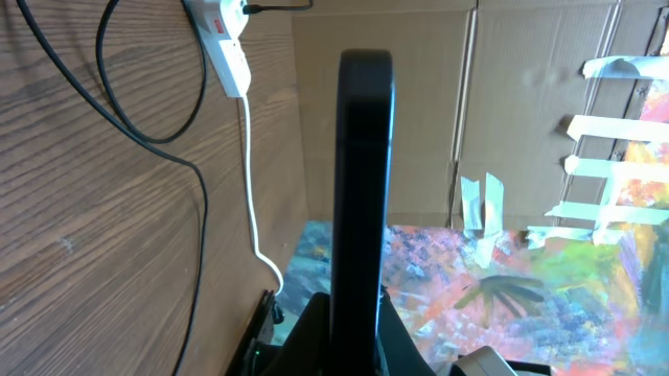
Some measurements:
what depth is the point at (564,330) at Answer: About 117.8 cm from the camera.
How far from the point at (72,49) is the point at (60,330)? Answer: Roughly 22.1 cm in a straight line.
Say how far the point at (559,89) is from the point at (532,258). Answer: Around 52.8 cm, point to point.
